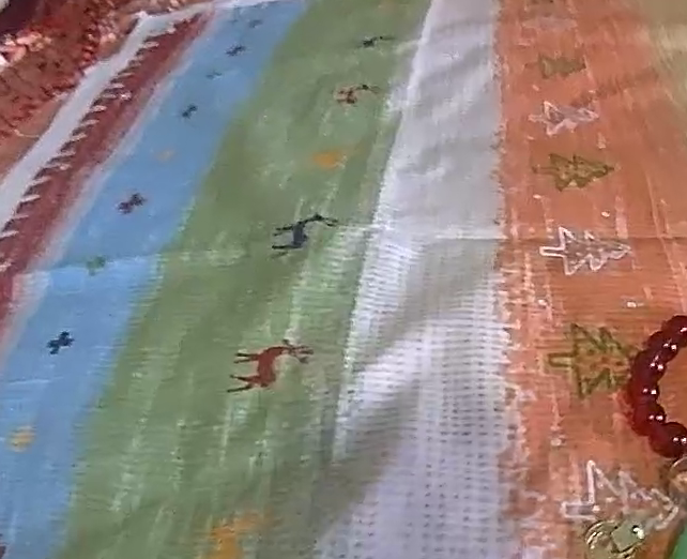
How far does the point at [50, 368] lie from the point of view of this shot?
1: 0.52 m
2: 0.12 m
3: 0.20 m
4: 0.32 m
4: 0.32 m
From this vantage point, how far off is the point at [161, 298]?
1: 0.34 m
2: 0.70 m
1: 0.34 m
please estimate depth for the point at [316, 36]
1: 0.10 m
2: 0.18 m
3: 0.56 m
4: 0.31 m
3: 0.56 m
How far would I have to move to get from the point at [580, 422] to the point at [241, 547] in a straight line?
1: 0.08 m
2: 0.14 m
2: 0.14 m
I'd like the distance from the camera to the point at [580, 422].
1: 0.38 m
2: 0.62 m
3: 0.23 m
3: 0.23 m
